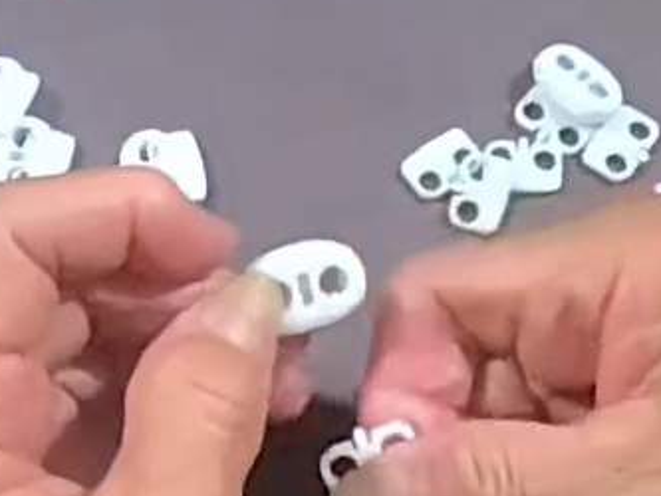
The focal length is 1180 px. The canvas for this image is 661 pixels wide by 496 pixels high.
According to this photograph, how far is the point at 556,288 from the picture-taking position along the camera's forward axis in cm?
21.3

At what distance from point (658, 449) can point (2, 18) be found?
2.161 feet

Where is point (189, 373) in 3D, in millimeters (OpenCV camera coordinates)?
(-22, 19, 180)

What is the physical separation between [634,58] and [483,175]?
1.408ft

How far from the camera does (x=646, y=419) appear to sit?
0.655 ft

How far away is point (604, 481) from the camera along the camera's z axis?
0.20 m

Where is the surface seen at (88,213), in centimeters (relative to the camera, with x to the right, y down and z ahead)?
(-3.8, -0.6, 18.5)

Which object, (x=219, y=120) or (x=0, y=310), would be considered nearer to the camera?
(x=0, y=310)

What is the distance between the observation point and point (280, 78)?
78.4cm

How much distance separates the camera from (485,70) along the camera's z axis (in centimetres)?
73.5

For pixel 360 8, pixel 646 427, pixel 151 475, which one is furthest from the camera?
pixel 360 8

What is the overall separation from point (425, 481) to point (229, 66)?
60.6 cm

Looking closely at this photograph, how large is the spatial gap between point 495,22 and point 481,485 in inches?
22.13

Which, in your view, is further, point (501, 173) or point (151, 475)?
point (501, 173)

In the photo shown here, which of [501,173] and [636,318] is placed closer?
[636,318]

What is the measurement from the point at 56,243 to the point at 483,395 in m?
0.09

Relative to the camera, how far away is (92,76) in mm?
785

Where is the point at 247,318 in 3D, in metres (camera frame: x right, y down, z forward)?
(-0.014, 0.012, 0.202)

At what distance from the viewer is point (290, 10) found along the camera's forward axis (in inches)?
30.48

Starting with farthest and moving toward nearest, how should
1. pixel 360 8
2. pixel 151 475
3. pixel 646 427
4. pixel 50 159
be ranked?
1. pixel 360 8
2. pixel 50 159
3. pixel 646 427
4. pixel 151 475

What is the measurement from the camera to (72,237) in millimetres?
184

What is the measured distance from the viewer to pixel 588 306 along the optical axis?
8.29 inches
